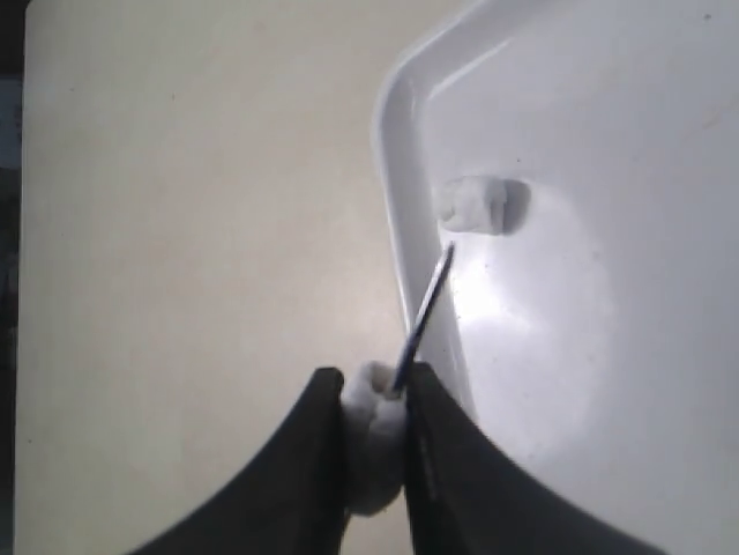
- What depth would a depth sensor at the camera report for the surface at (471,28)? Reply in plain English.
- Looking through the camera, the surface at (471,28) is about 20.6 cm away.
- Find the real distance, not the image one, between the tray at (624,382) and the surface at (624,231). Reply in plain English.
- The estimated distance from the surface at (624,231) to the tray at (624,382) is 4.4 cm.
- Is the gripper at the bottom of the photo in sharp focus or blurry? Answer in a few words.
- It is blurry
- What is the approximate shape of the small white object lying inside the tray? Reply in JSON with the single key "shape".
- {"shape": "blocky"}
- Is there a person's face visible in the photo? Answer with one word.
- No
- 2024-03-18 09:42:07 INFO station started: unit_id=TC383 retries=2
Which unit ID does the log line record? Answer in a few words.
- TC383
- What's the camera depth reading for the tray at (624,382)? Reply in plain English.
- In camera coordinates, the tray at (624,382) has a depth of 16.8 cm.
